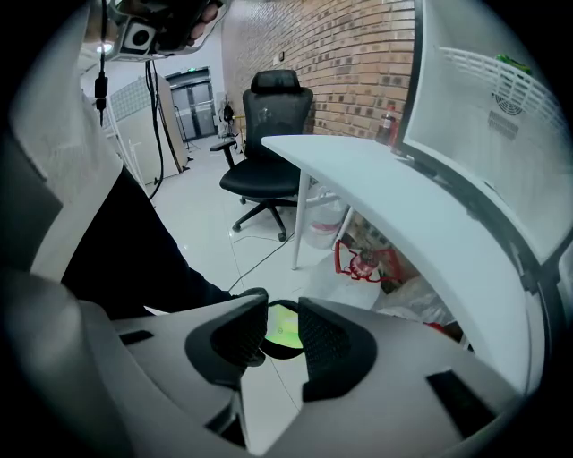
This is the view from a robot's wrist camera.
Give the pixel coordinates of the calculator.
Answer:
I don't see the calculator anywhere in the frame.
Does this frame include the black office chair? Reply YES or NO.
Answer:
YES
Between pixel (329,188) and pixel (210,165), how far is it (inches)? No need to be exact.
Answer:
It comes to 105 in.
